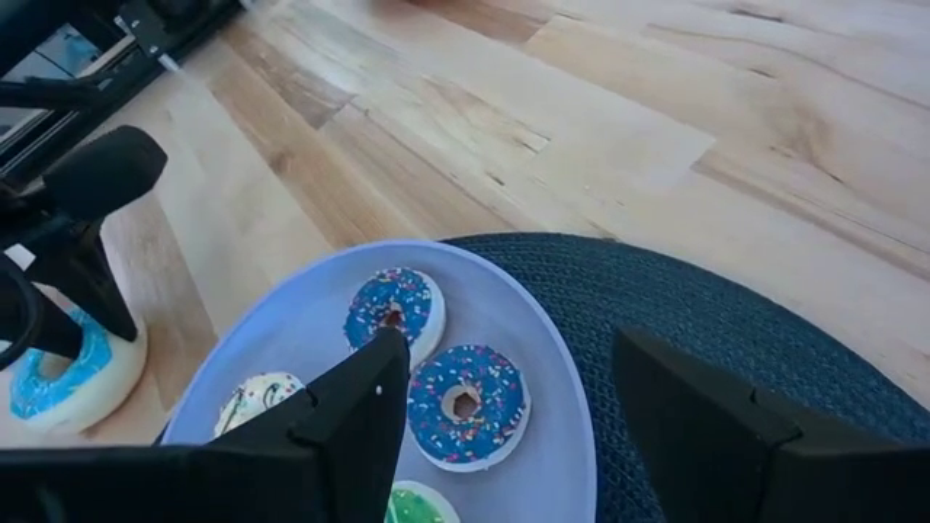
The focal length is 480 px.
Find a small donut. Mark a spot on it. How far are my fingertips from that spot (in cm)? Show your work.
Where the fingertips would meet: at (512, 344), depth ≈ 10.9 cm
Small donut: at (269, 387), depth ≈ 21.5 cm
Forward = object depth - fingertip depth = 21.5 - 10.9 = 10.6 cm
Right of the fingertips ≈ -10.0 cm
Down from the fingertips ≈ 3.8 cm
Straight-line distance = √(forward² + right² + down²) = √(10.6² + (-10.0)² + 3.8²) = 15.1 cm
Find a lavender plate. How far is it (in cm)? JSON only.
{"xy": [285, 339], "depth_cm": 24.0}
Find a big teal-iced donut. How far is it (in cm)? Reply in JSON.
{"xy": [63, 398], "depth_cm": 25.8}
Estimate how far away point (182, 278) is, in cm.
31.8
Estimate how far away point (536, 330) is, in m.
0.183
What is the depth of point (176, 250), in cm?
33.6
